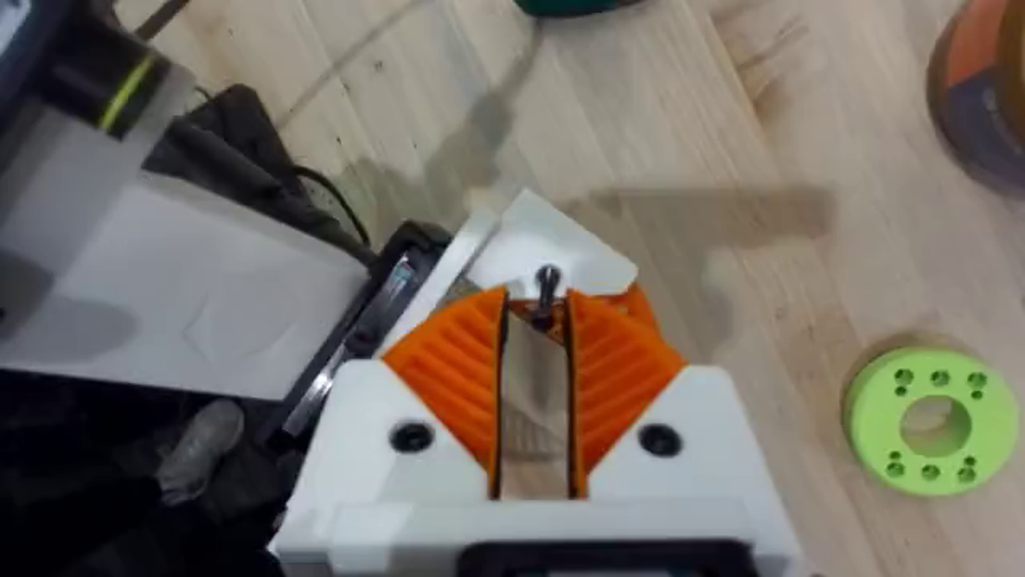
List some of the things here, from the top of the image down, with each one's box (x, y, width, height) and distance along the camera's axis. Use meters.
1. lime green ring: [98, 54, 57, 79], 0.116 m
2. lime green ring: [844, 348, 175, 147], 0.336 m

